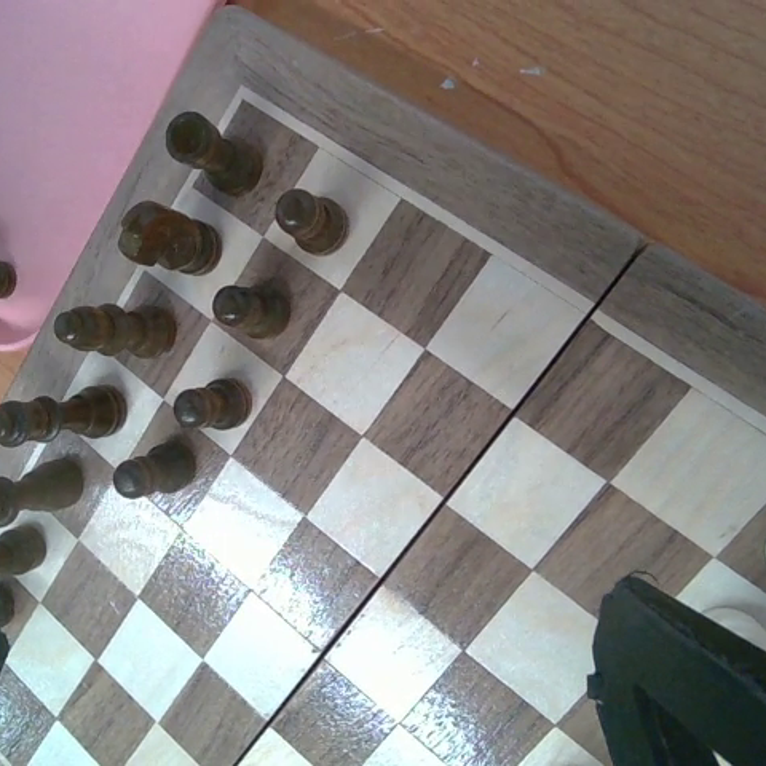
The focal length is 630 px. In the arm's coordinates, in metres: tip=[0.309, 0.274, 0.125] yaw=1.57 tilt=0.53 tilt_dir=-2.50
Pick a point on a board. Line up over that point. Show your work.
Board: at (379, 570)
Spot straight below the gripper: (407, 493)
Gap right in the image ~ -0.008 m
Gap up in the image ~ -0.023 m
Image right, in the arm's axes = (cos(yaw), sin(yaw)) = (cos(1.57), sin(1.57)) = (0.001, 1.000)
Image up, in the arm's axes = (-sin(yaw), cos(yaw)) = (-1.000, 0.001)
Move = gap right * image right + gap up * image up = -0.008 * (0.001, 1.000) + (-0.023) * (-1.000, 0.001) = (0.023, -0.008) m
Goal = tip + move = (0.309, 0.274) + (0.023, -0.008) = (0.332, 0.266) m
Length of the move = sqrt(0.023**2 + (-0.008)**2) = 0.024 m
Lined up before the move (within 0.02 m)? 0.024 >= 0.02, so no
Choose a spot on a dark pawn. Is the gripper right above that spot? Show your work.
Dark pawn: at (315, 219)
Spot straight below the gripper: (407, 493)
Gap right in the image ~ -0.020 m
Gap up in the image ~ 0.073 m
Image right, in the arm's axes = (cos(yaw), sin(yaw)) = (cos(1.57), sin(1.57)) = (0.001, 1.000)
Image up, in the arm's axes = (-sin(yaw), cos(yaw)) = (-1.000, 0.001)
Move = gap right * image right + gap up * image up = -0.020 * (0.001, 1.000) + 0.073 * (-1.000, 0.001) = (-0.073, -0.020) m
Goal = tip + move = (0.309, 0.274) + (-0.073, -0.020) = (0.236, 0.254) m
Length of the move = sqrt((-0.073)**2 + (-0.020)**2) = 0.076 m
Lined up (within 0.02 m)? 0.076 >= 0.02, so no
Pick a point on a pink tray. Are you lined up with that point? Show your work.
Pink tray: at (13, 107)
Spot straight below the gripper: (407, 493)
Gap right in the image ~ -0.161 m
Gap up in the image ~ 0.138 m
Image right, in the arm's axes = (cos(yaw), sin(yaw)) = (cos(1.57), sin(1.57)) = (0.001, 1.000)
Image up, in the arm's axes = (-sin(yaw), cos(yaw)) = (-1.000, 0.001)
Move = gap right * image right + gap up * image up = -0.161 * (0.001, 1.000) + 0.138 * (-1.000, 0.001) = (-0.138, -0.161) m
Goal = tip + move = (0.309, 0.274) + (-0.138, -0.161) = (0.171, 0.113) m
Length of the move = sqrt((-0.138)**2 + (-0.161)**2) = 0.212 m
Lined up (within 0.02 m)? 0.212 >= 0.02, so no
